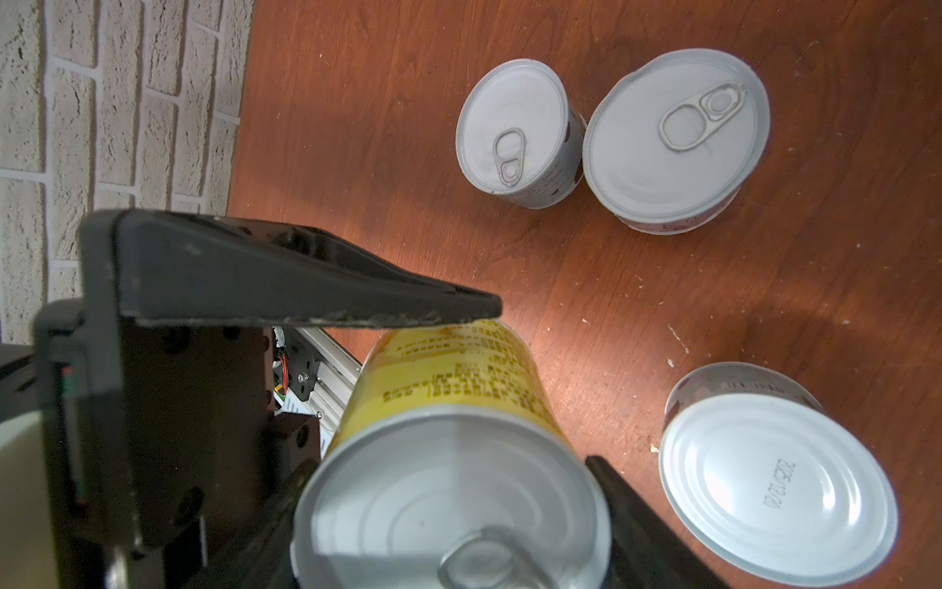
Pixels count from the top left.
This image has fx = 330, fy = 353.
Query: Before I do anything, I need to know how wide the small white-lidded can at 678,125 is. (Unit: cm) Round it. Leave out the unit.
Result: 7
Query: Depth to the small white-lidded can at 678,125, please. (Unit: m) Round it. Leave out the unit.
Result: 0.16
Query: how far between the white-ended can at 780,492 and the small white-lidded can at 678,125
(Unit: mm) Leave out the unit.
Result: 158
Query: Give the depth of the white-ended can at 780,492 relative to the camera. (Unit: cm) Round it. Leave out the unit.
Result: 14
